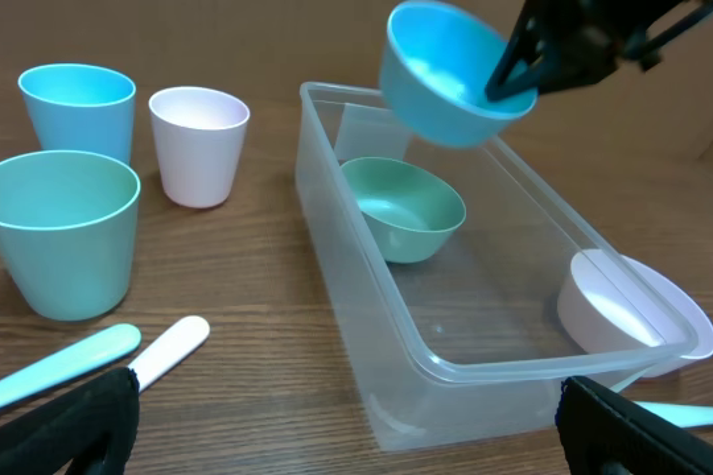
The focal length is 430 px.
<question>If the white cup at [198, 116] were removed, would the number of items to the right of the gripper, from the camera's view, go down?</question>
<answer>no</answer>
<question>Which half of a mirrored copy of this photo contains the white cup at [198, 116], left or right?</question>
<answer>right</answer>
